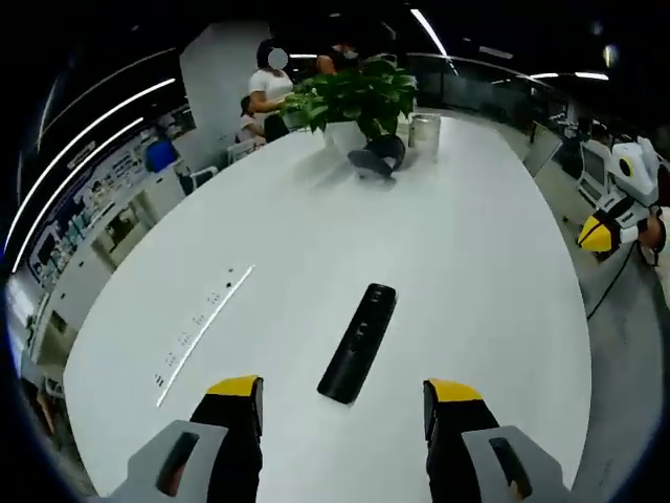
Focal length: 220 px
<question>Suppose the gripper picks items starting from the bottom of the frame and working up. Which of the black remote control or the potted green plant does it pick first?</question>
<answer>The black remote control</answer>
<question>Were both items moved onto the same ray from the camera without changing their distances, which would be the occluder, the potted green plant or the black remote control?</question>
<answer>The black remote control</answer>
